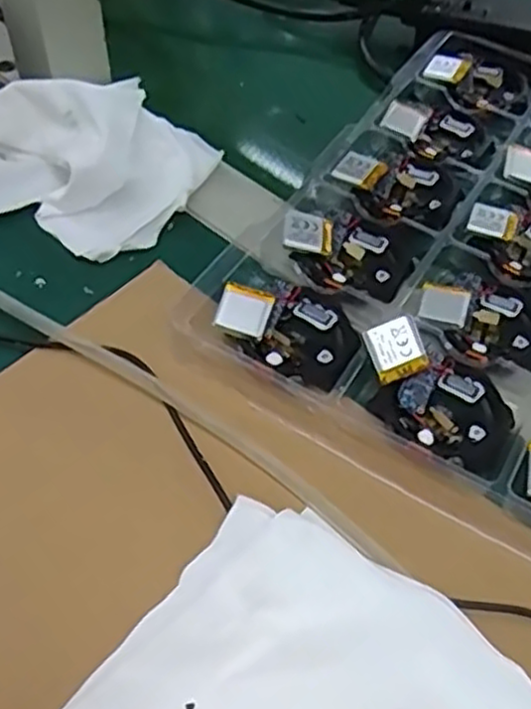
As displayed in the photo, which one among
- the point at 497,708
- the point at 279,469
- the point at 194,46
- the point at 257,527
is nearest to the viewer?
the point at 497,708

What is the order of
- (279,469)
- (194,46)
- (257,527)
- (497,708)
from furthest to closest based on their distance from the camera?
(194,46) → (279,469) → (257,527) → (497,708)

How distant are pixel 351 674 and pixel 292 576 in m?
0.036

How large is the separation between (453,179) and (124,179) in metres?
0.170

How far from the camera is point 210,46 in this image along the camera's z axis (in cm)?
61.9

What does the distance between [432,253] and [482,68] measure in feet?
0.597

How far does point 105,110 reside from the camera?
35.7cm

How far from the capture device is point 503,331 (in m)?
0.329

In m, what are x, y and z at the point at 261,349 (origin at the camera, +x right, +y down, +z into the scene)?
(-0.002, -0.002, 0.306)

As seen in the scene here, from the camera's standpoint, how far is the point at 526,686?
228 mm

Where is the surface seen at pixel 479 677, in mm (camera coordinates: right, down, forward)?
(68, 103, 228)

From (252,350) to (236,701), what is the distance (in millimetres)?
137

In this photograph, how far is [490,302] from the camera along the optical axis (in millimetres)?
335

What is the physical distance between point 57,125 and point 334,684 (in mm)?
297

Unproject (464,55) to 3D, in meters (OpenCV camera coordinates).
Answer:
(0.123, -0.185, 0.454)

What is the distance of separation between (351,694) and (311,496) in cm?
7.1

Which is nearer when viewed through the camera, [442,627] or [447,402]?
[442,627]

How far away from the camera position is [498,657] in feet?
0.761

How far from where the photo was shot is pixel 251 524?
25.6 cm

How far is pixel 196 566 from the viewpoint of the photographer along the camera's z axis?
251 millimetres

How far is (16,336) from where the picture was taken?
0.315 m

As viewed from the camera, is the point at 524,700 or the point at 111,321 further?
the point at 111,321

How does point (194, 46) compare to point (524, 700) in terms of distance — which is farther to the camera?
point (194, 46)
